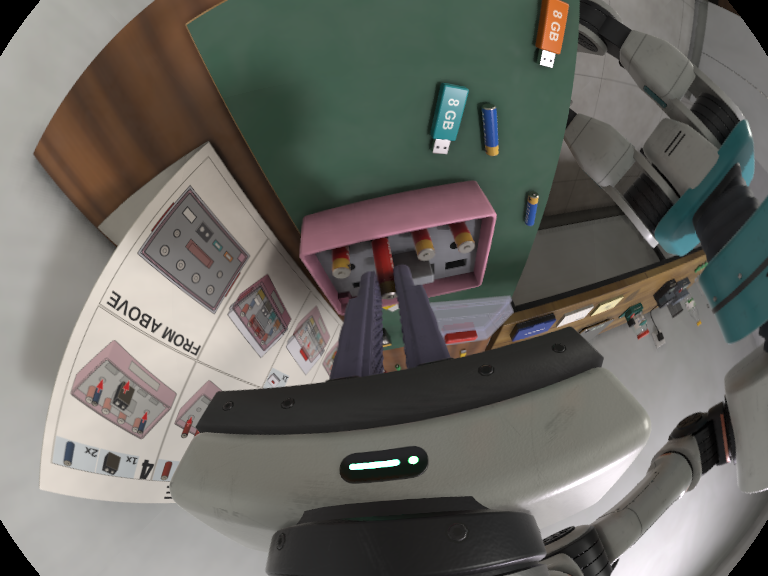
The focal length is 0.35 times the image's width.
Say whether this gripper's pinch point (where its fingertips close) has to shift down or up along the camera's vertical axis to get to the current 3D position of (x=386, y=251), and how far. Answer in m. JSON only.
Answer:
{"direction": "up", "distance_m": 0.025}

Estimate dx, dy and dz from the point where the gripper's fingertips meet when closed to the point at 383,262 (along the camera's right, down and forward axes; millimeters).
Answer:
(-3, -16, 0)

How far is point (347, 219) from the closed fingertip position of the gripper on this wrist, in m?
0.060

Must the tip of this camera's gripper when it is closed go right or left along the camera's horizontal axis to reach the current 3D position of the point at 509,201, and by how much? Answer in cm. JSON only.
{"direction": "right", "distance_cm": 12.3}

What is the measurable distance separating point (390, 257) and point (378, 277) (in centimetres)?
1.9

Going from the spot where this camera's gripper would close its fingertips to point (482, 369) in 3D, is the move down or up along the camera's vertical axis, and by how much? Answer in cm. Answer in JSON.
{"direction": "down", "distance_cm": 2.7}

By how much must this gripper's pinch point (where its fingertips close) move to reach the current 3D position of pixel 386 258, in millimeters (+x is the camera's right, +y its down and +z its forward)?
(-1, -19, 2)

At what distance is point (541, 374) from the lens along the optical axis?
61 millimetres

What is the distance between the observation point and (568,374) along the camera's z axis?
0.058 m

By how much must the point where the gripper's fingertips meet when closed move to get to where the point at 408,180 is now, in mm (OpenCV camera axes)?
(18, -85, 2)

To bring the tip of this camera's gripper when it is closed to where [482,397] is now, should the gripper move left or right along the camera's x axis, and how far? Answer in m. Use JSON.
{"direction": "right", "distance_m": 0.022}

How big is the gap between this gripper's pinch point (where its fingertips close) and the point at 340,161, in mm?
100

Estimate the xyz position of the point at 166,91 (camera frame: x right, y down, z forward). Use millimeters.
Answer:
(-154, -139, 110)

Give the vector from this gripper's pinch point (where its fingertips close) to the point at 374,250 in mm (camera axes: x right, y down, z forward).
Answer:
(-10, -26, 7)

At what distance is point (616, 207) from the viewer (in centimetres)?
128.8

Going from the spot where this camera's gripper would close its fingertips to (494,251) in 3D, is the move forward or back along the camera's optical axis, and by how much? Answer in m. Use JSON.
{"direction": "forward", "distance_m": 0.099}

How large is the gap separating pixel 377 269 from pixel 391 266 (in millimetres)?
11

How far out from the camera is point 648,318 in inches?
36.00

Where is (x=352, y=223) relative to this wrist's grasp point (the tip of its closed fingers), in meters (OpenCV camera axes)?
(-0.027, -0.047, 0.000)

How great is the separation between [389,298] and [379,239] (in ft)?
0.159
